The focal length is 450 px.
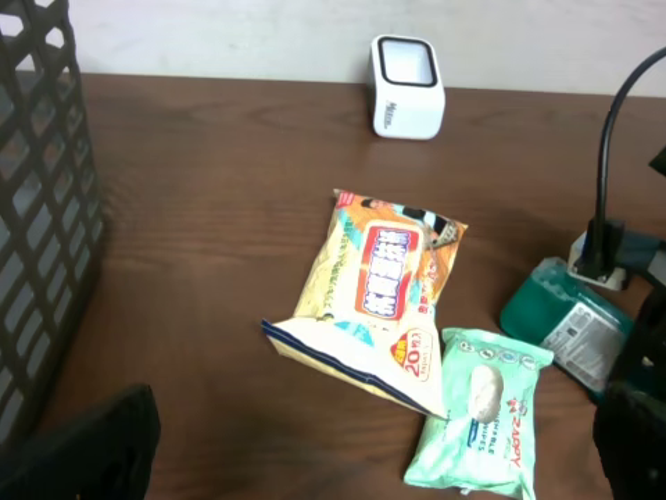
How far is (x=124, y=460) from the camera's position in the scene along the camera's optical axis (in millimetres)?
87

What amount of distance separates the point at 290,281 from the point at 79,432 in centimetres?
31.4

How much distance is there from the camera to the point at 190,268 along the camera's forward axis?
386mm

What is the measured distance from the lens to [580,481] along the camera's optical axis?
0.958 feet

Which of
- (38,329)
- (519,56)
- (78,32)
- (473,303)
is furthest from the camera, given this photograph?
(519,56)

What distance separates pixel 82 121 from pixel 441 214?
0.328 metres

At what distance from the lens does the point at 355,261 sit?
369 millimetres

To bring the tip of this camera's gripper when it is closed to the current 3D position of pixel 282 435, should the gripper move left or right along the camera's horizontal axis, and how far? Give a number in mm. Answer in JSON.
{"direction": "left", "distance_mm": 40}

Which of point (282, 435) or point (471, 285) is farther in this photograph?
point (471, 285)

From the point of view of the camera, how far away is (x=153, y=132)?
513 millimetres

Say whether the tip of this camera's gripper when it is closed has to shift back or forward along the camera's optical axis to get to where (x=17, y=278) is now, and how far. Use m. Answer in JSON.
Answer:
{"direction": "forward", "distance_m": 0.143}

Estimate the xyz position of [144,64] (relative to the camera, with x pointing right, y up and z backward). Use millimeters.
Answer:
(-244, 242, -607)

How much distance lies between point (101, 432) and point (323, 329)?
0.245m

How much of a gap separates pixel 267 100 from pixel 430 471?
0.482 metres

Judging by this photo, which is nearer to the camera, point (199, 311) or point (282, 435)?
point (282, 435)

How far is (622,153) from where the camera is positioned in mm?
602

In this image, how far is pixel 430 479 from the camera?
27.2 cm

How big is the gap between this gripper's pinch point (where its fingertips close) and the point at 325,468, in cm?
21.6

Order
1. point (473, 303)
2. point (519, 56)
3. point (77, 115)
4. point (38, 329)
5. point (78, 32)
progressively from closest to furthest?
point (38, 329) < point (77, 115) < point (473, 303) < point (78, 32) < point (519, 56)

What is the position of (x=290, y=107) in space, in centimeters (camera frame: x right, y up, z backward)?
(-5.3, 18.4, -58.9)

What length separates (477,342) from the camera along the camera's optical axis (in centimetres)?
33.9

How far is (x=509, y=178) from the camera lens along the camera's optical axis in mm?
536

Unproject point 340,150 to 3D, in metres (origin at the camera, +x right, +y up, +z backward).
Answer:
(0.010, 0.117, -0.534)

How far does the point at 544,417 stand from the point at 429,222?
0.596ft

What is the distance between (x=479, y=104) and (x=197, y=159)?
421 mm

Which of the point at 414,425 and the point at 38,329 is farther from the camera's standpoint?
the point at 414,425

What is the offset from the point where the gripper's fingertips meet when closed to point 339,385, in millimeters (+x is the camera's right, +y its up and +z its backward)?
(-2, -64, -230)
